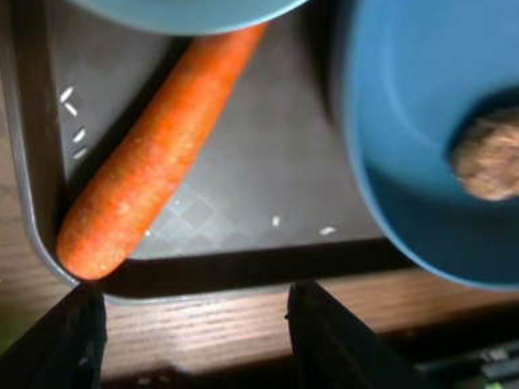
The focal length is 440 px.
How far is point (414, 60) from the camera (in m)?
0.186
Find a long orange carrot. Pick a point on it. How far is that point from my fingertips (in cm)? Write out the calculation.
Where the fingertips would meet: at (193, 302), depth ~ 9.5 cm
Long orange carrot: at (112, 213), depth ~ 16.3 cm
Forward = object depth - fingertip depth = 16.3 - 9.5 = 6.8 cm
Right of the fingertips ~ -3.1 cm
Down from the fingertips ~ -1.0 cm
Total distance = sqrt(forward**2 + right**2 + down**2) = sqrt(6.8**2 + (-3.1)**2 + (-1.0)**2) = 7.5 cm
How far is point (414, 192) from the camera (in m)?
0.196
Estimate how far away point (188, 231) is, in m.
0.198
